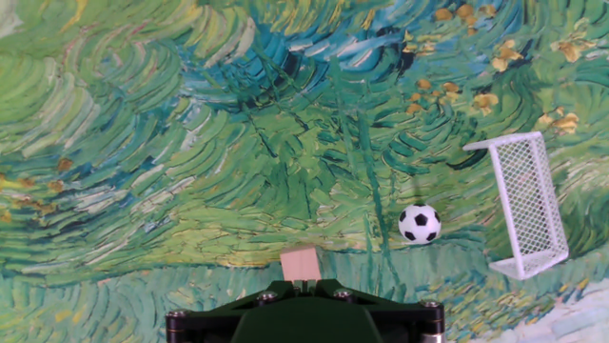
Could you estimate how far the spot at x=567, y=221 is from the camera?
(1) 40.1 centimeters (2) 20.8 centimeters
1
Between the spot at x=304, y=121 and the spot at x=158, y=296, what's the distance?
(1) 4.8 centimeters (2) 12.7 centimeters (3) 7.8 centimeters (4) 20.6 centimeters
4
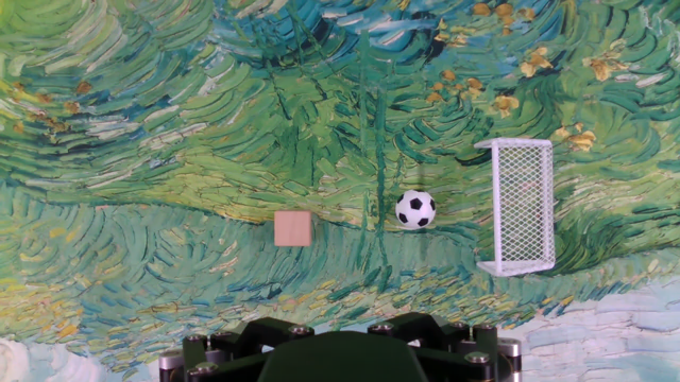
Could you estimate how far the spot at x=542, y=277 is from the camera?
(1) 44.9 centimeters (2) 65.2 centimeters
1
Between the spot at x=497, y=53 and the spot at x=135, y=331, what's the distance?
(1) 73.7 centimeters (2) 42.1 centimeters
2
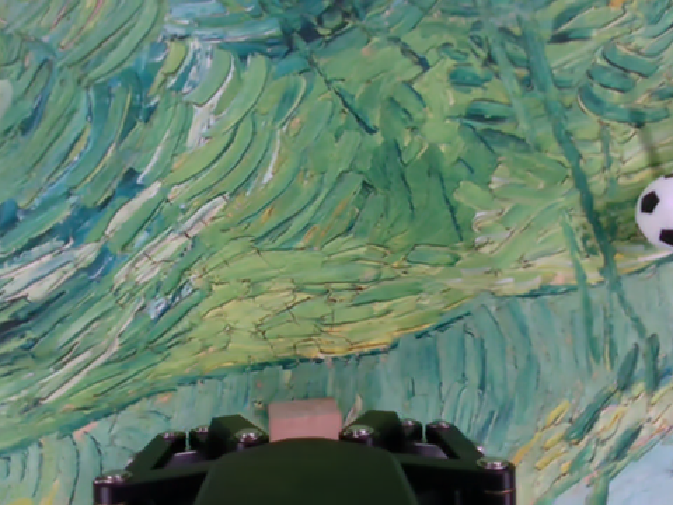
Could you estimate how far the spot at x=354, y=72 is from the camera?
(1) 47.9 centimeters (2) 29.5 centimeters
2
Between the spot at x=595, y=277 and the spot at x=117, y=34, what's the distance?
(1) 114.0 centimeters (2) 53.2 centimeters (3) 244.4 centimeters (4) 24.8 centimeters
4
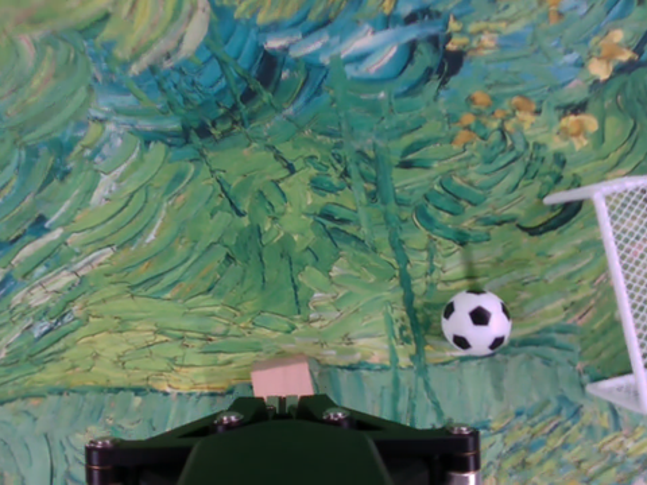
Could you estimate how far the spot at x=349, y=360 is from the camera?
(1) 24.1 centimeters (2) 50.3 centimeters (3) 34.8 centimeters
3
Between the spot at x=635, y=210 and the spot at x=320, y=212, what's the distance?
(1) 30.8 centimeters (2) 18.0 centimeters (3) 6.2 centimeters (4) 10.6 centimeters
2
